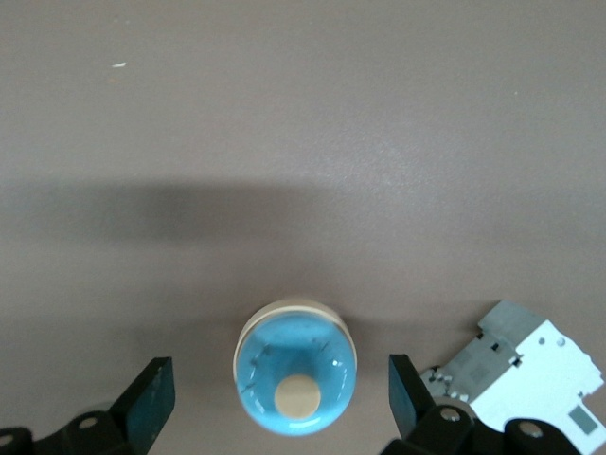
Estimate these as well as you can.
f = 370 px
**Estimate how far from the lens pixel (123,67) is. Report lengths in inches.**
From the viewpoint of this photo, pixel (123,67) is 7 inches away.

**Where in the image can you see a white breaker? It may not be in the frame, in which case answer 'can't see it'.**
(521,374)

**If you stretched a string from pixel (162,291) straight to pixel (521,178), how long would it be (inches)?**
The estimated distance from pixel (521,178) to pixel (162,291) is 8 inches.

